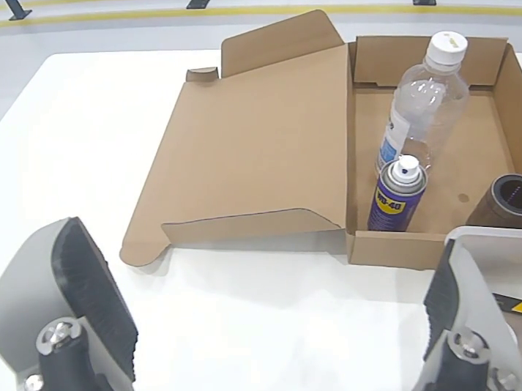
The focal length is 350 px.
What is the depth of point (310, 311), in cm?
36.6
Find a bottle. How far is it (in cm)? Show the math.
Pixel: (432, 95)
Edge pixels: (395, 91), (456, 121)
Size in the image = sqrt((456 - 395)**2 + (121 - 91)**2) = 68 px
Actual size ~ 6.4 cm
Distance from the camera = focal length * actual size / size in the image = 350 * 6.4 / 68 = 32.9 cm
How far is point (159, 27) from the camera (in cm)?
222.0
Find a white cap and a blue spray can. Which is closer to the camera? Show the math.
White cap: pixel (448, 47), depth ~ 28.1 cm
Blue spray can: pixel (403, 179), depth ~ 31.5 cm
Compare the depths: 28.1 < 31.5
Closer: white cap
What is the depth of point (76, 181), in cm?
49.7
